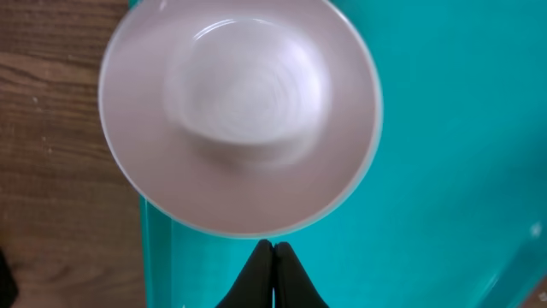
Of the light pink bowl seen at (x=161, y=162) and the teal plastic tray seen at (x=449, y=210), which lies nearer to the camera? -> the light pink bowl
